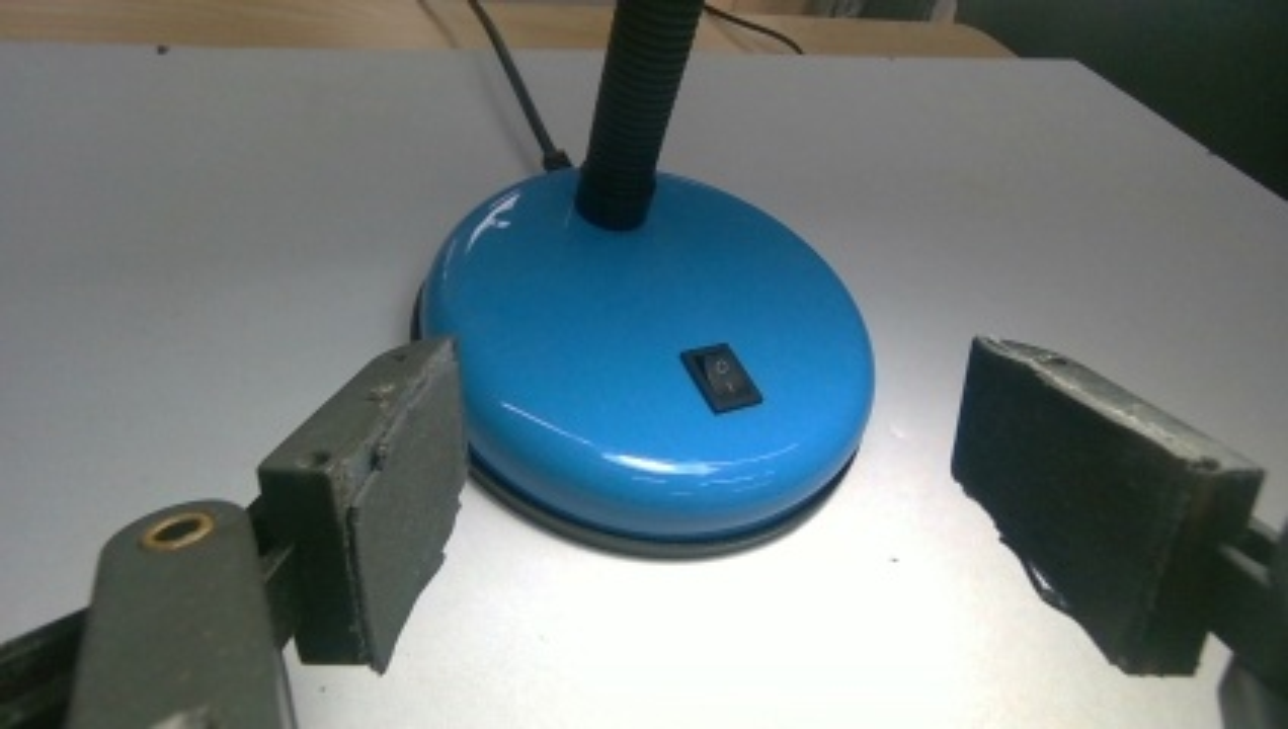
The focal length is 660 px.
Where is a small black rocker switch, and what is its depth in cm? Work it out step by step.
Pixel: (721, 375)
Opposite edges: (702, 348), (741, 410)
Size in the image = √((741 − 702)² + (410 − 348)²) = 73 px
Actual size ≈ 2.0 cm
Depth = focal length × actual size / size in the image = 660 × 2.0 / 73 = 18.1 cm
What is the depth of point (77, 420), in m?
0.156
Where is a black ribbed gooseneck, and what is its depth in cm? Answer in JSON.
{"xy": [639, 107], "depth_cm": 18.3}
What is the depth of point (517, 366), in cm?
16.6
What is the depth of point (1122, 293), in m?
0.303
